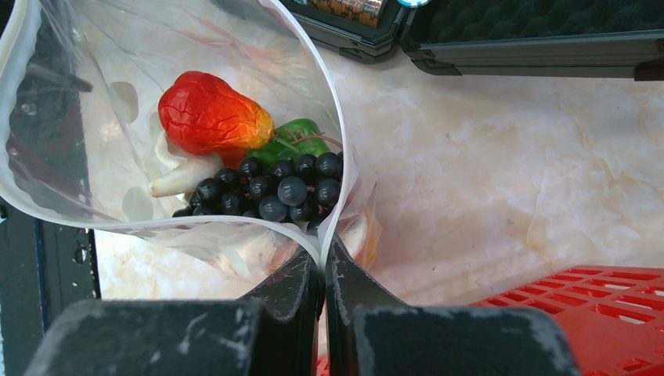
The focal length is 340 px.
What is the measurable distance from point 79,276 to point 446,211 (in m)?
0.41

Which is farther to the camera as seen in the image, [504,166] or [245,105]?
[504,166]

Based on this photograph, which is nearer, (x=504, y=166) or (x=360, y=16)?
(x=360, y=16)

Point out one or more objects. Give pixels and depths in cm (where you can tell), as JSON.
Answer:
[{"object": "bag", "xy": [117, 86]}, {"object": "food", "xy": [271, 186], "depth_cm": 21.3}]

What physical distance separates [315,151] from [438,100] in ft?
0.55

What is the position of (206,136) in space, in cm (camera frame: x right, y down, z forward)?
(-7.5, -3.2, 20.1)

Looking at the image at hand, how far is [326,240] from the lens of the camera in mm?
125

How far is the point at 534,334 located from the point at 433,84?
34.1cm

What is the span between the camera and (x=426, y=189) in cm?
33.4

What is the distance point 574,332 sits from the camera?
0.593 feet

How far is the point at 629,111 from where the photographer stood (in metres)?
0.32

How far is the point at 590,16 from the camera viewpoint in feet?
0.69

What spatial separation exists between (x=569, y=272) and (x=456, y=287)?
9.9cm

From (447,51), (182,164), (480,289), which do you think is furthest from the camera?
(480,289)

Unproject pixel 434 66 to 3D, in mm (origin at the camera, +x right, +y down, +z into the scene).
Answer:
(87, -105, 286)

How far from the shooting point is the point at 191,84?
19.3 centimetres

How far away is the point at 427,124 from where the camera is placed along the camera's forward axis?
0.34 metres

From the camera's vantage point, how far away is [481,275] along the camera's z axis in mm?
322
